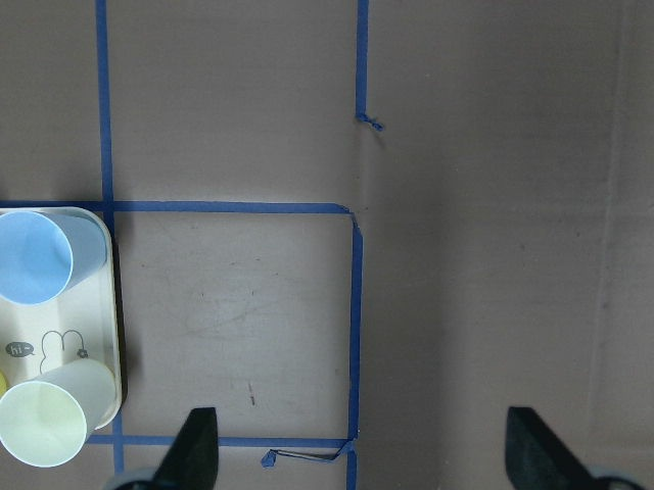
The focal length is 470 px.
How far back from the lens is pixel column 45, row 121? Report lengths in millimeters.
It's about 445 millimeters away.

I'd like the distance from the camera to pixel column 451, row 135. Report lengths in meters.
The depth is 0.443 meters.

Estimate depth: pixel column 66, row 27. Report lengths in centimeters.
Its depth is about 43.3 centimeters.

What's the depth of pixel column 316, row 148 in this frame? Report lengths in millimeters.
446 millimeters, roughly.

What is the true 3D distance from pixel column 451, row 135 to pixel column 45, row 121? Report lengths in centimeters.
Straight line: 38.1 centimeters.

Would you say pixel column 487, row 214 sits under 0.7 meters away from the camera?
Yes

